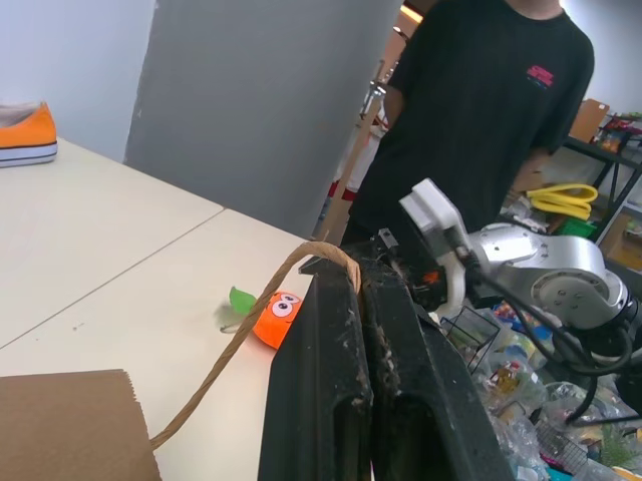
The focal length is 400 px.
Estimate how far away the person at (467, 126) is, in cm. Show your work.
Physical span ~ 41.4 cm
Edges: (385, 102), (554, 152)
Apparent span = sqrt((554 - 385)**2 + (152 - 102)**2) = 176 px
Distance from the camera = focal length * physical span / apparent span = 400 * 41.4 / 176 = 94.1 cm
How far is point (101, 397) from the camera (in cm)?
13.0
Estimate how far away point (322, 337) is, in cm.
6.2
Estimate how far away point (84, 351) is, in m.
0.305
